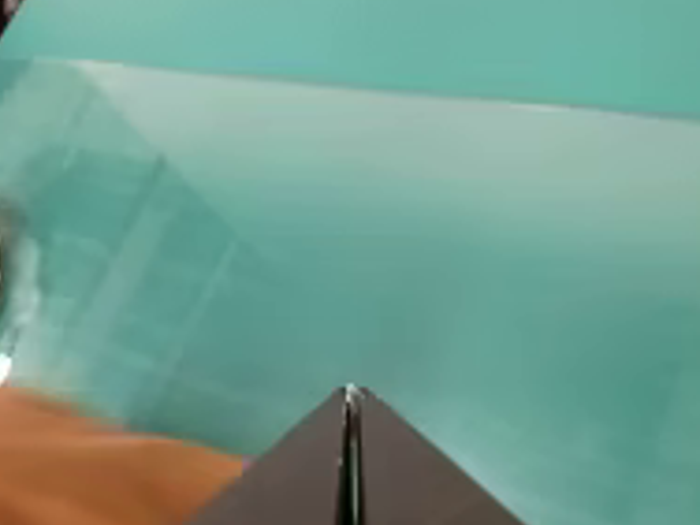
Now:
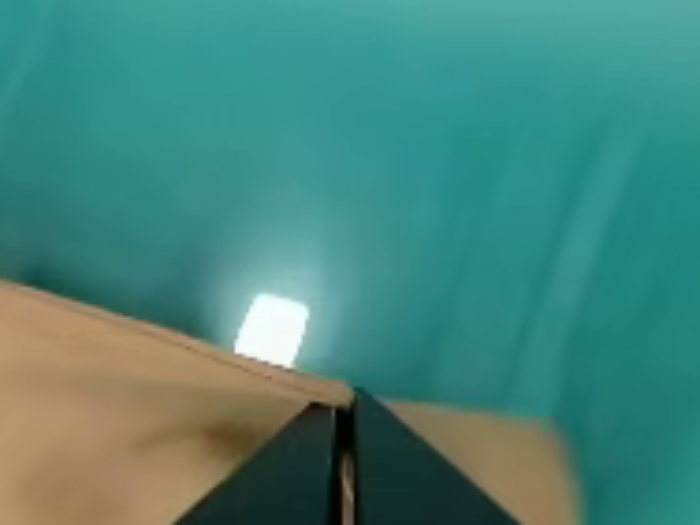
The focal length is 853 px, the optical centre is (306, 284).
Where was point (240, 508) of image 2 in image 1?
on the gripper
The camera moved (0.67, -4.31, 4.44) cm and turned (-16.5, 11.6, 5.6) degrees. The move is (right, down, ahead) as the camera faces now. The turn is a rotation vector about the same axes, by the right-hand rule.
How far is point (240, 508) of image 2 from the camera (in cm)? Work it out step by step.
In image 1: it moves with the camera, so can't triangulate
Estimated depth ≈ 11.4 cm
